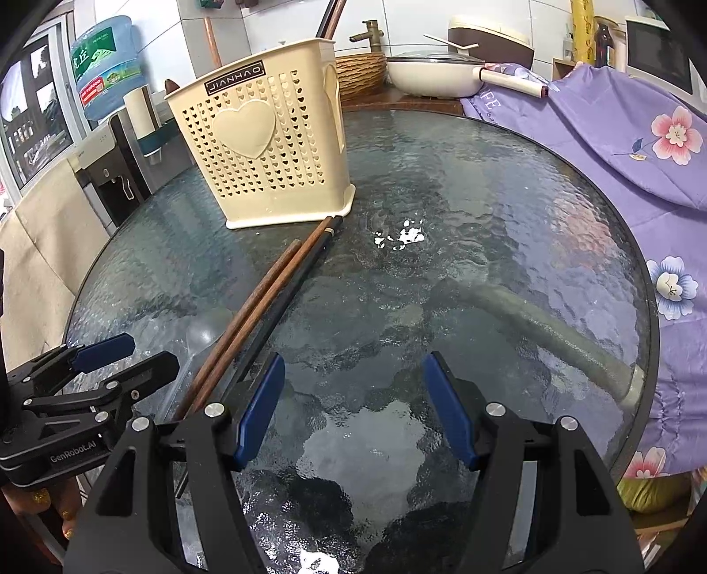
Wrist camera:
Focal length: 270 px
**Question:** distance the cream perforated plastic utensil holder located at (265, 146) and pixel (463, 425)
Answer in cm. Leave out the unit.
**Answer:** 21.9

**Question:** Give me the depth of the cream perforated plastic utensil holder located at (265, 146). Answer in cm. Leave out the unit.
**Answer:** 18.8

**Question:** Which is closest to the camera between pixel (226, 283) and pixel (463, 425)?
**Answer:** pixel (463, 425)

